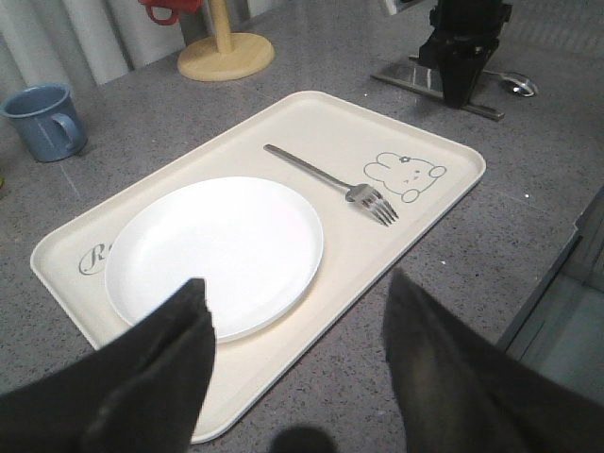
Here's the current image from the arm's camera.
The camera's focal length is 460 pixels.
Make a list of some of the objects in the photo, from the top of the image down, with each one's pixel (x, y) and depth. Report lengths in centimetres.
wooden mug stand: [224, 56]; 72.9 cm
metal spoon: [516, 83]; 56.2 cm
blue mug: [44, 116]; 51.9 cm
beige tray: [423, 174]; 46.2 cm
silver fork: [364, 195]; 43.3 cm
white plate: [256, 244]; 41.3 cm

